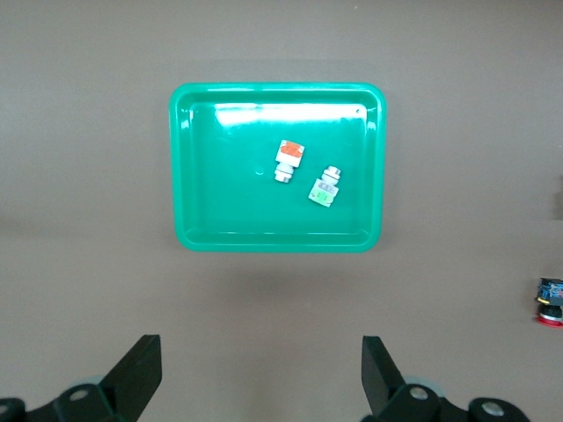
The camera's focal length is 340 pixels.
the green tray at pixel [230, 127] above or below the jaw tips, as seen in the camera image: above
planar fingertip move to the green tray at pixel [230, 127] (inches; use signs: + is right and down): [-3, -7]
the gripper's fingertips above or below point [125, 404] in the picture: above
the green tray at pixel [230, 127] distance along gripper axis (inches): 16
